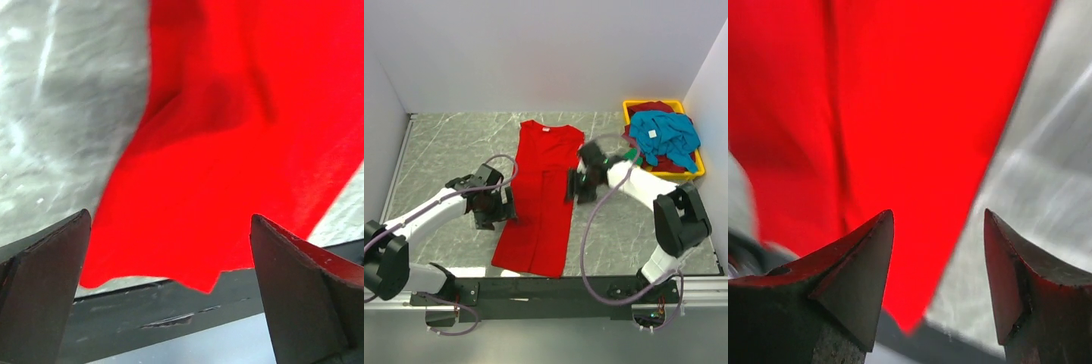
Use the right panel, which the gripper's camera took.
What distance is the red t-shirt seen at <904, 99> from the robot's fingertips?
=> 3.2 in
